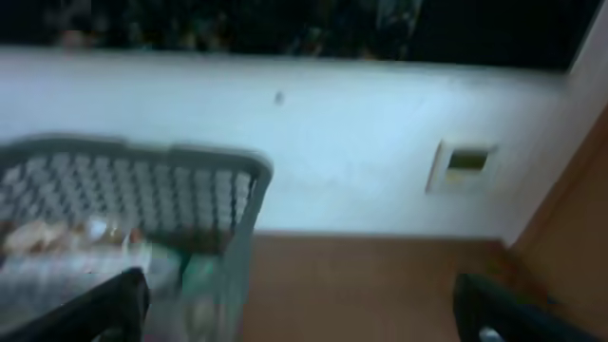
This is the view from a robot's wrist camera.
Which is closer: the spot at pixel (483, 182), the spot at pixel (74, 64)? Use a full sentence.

Comparing the spot at pixel (483, 182) and the spot at pixel (74, 64), the smaller distance from the camera belongs to the spot at pixel (74, 64).

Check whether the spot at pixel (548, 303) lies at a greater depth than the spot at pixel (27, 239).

yes

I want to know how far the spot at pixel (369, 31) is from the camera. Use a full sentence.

The picture puts the spot at pixel (369, 31) at a depth of 53.8 cm.

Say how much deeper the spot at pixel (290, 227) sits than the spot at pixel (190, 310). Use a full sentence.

The spot at pixel (290, 227) is farther from the camera than the spot at pixel (190, 310) by 44.0 cm.

